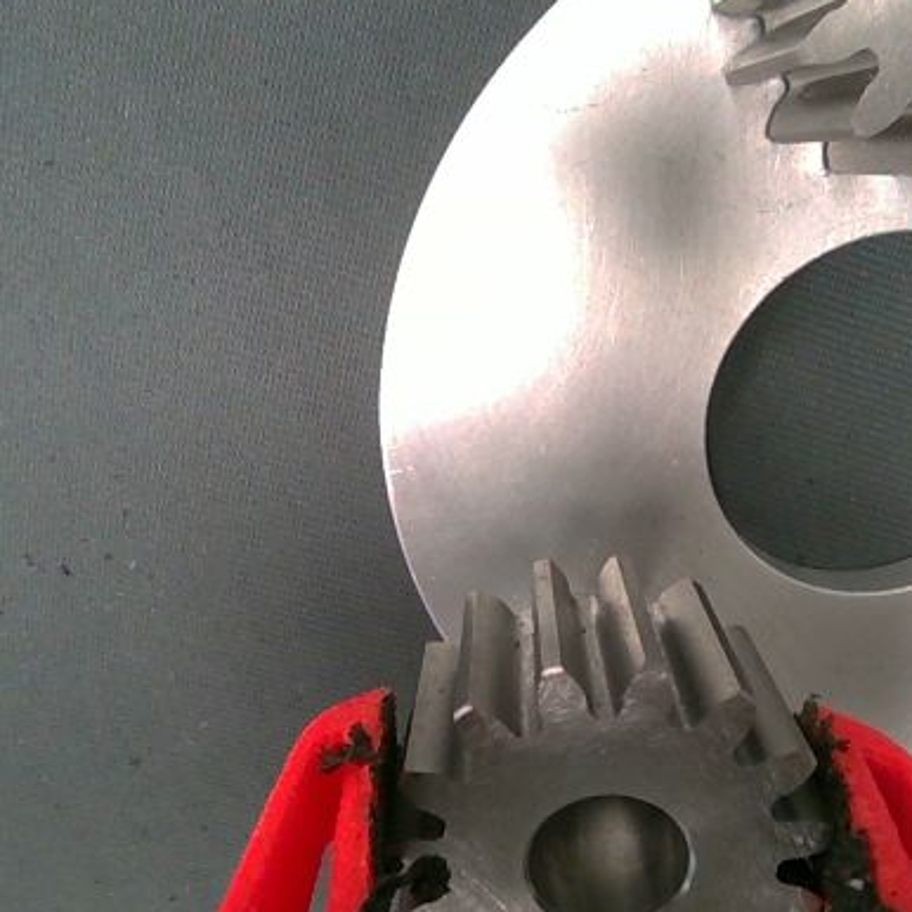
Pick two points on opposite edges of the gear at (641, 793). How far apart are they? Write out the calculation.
Real size ≈ 3.6 cm
Edge pixels: (404, 790), (806, 796)
Size in pixels = √((806 − 404)² + (796 − 790)²) = 402 px
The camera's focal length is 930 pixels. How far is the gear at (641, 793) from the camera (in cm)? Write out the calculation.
Depth = focal length × real size ÷ size in pixels = 930 × 3.6 ÷ 402 = 8.3 cm
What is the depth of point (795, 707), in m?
0.143
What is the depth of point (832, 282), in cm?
12.7
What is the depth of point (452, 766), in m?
0.080
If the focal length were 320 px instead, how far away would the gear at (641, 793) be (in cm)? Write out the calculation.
Depth = focal length × real size ÷ size in pixels = 320 × 3.6 ÷ 402 = 2.9 cm
